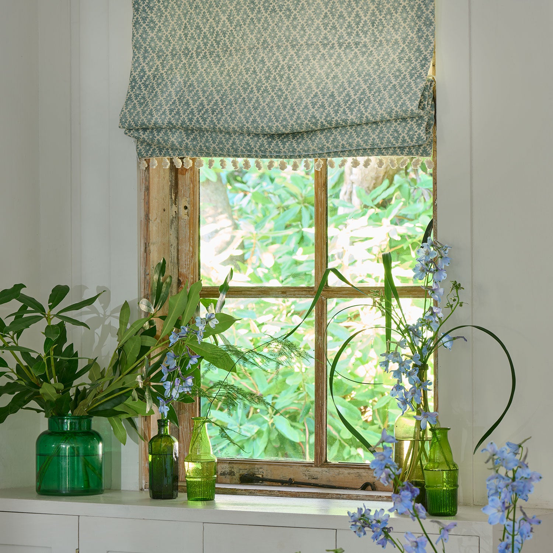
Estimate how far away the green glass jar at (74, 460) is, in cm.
408.0
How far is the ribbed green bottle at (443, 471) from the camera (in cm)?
387.3
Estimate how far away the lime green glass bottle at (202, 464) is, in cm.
405.2
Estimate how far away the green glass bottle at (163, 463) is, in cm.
407.5
